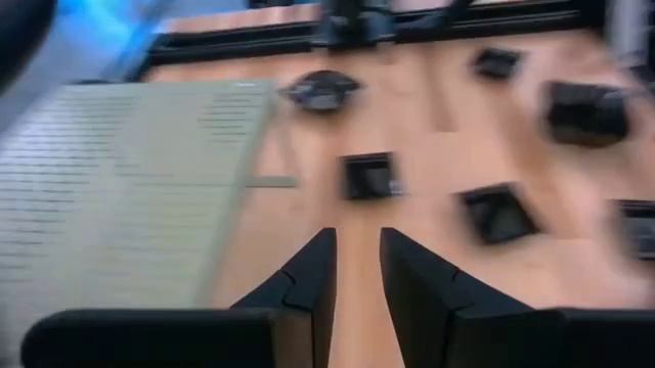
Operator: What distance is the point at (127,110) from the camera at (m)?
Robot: 0.276 m
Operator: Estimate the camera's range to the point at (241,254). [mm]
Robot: 336 mm
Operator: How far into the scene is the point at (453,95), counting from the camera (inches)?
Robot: 17.7 in
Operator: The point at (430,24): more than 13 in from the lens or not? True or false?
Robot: true
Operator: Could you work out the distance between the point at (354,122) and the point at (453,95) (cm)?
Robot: 14.2 cm
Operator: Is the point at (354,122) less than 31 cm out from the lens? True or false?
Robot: false
